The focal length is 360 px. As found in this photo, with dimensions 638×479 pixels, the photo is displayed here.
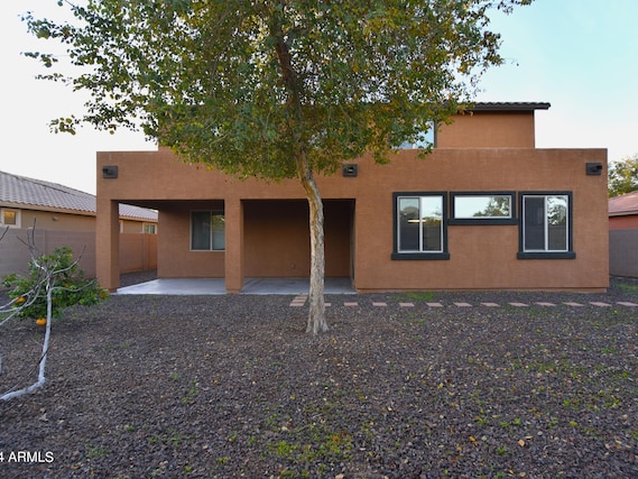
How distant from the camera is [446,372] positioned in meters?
3.78

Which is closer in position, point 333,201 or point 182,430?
point 182,430

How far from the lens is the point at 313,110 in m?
5.62

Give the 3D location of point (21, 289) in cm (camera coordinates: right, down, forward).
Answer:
(-438, 75, 548)

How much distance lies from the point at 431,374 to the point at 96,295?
547cm

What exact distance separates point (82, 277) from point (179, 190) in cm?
396

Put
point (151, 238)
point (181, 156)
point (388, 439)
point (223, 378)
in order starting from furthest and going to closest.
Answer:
point (151, 238)
point (181, 156)
point (223, 378)
point (388, 439)

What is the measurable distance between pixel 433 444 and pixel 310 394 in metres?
1.22

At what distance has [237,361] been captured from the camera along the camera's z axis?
13.9 ft

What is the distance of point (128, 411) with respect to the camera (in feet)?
10.2

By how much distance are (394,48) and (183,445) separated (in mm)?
5122

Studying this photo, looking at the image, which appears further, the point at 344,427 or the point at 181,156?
the point at 181,156

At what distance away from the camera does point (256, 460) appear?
2.39m

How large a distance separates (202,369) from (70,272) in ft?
11.7

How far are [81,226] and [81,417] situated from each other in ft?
53.3

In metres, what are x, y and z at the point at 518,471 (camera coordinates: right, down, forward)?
(1.25, 1.45, 2.20)

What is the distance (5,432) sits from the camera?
2.78 metres

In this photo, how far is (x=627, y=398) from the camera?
313 cm

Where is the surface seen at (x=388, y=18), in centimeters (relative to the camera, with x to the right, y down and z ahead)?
(82, -259, 419)

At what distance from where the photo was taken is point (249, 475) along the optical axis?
2.25 meters

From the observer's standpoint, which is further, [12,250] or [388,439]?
[12,250]

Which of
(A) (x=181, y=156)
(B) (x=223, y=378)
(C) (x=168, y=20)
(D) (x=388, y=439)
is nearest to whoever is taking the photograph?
(D) (x=388, y=439)

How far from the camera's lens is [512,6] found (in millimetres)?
5275
